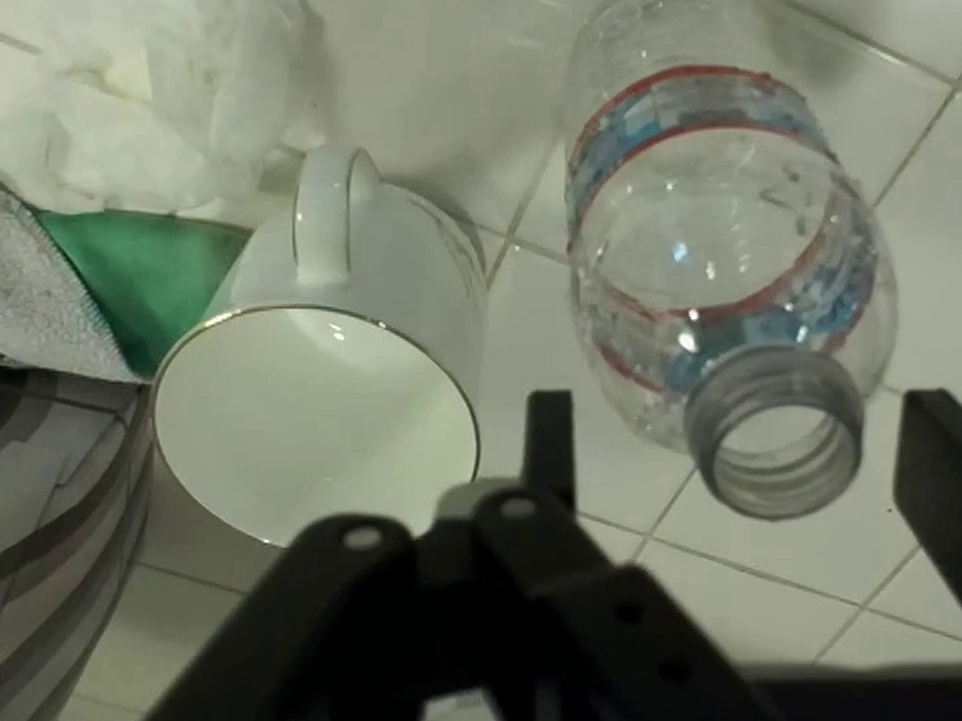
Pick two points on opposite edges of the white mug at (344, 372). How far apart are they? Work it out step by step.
Real size ≈ 8.4 cm
Opposite edges: (221, 285), (476, 466)
Size in pixels = √((476 − 221)² + (466 − 285)²) = 313 px
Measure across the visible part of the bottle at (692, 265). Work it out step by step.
Real size ≈ 5.9 cm
Opposite edges: (578, 332), (847, 176)
Size in pixels = √((847 − 578)² + (332 − 176)²) = 311 px
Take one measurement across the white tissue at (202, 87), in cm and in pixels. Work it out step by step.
Real size ≈ 8.1 cm
Opposite edges: (42, 26), (290, 121)
Size in pixels = √((290 − 42)² + (121 − 26)²) = 266 px
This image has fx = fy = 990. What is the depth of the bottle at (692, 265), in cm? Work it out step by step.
Depth = focal length × real size ÷ size in pixels = 990 × 5.9 ÷ 311 = 18.8 cm
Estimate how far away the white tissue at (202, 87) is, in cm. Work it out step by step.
Depth = focal length × real size ÷ size in pixels = 990 × 8.1 ÷ 266 = 30.1 cm
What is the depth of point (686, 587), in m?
0.452
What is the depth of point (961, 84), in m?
0.320
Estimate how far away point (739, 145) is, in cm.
18.4
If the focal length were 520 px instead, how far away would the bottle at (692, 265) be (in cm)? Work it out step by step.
Depth = focal length × real size ÷ size in pixels = 520 × 5.9 ÷ 311 = 9.9 cm
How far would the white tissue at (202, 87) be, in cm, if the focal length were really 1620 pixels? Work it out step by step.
Depth = focal length × real size ÷ size in pixels = 1620 × 8.1 ÷ 266 = 49.3 cm
